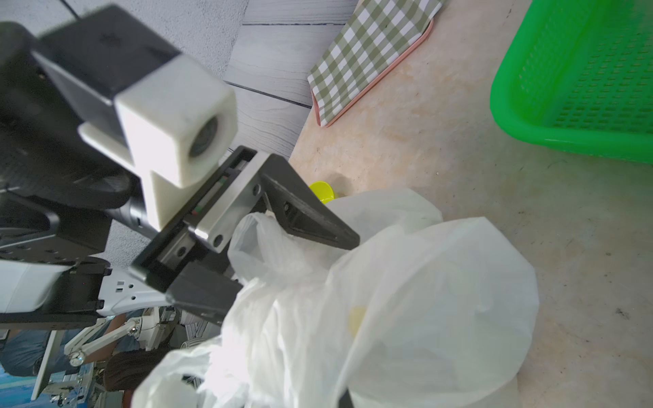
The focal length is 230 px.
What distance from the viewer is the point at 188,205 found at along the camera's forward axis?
13.0cm

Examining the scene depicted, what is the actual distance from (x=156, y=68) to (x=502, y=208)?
14.28 inches

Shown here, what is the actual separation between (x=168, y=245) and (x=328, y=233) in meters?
0.090

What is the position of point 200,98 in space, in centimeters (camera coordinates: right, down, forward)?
(-3.8, -3.5, 7.2)

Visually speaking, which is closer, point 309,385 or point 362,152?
point 309,385

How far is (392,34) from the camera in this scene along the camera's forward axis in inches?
18.75

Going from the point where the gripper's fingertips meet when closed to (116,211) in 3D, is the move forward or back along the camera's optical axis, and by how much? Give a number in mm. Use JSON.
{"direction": "forward", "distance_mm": 58}

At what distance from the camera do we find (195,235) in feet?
0.415

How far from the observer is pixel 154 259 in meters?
0.121

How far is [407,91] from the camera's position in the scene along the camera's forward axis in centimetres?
43.2

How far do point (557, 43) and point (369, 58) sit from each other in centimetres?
33.9

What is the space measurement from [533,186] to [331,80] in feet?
1.602

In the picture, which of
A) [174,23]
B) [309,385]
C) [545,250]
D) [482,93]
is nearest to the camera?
[309,385]

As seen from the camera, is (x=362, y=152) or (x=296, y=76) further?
(x=296, y=76)

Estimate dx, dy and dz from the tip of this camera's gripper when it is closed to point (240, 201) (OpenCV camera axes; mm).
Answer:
(-50, -59, 42)

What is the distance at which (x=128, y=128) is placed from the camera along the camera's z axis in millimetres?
69

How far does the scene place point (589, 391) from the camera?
0.717 ft

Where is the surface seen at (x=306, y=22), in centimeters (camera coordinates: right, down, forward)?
(-4.2, -47.5, 59.8)

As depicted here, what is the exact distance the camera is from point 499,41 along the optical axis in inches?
13.40

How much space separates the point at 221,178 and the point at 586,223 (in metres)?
0.357

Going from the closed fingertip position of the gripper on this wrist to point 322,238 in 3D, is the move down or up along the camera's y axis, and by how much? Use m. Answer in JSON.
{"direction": "up", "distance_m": 0.037}

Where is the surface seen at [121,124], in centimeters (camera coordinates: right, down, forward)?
(-6.0, -2.6, 6.9)

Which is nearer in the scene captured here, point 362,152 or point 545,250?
point 545,250

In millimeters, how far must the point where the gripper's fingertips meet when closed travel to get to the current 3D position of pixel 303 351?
21

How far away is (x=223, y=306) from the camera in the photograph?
106 mm

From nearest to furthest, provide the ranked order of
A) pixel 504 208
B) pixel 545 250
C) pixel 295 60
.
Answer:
pixel 545 250, pixel 504 208, pixel 295 60

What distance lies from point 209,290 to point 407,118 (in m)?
0.427
